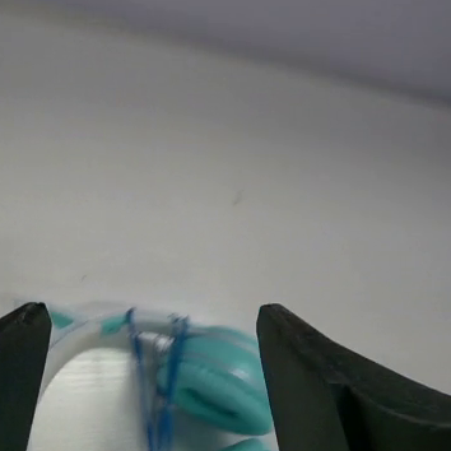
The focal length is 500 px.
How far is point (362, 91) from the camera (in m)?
0.676
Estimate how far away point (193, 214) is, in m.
0.466
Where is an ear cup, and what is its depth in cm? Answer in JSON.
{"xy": [219, 381], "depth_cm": 33.1}
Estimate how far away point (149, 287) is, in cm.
41.4
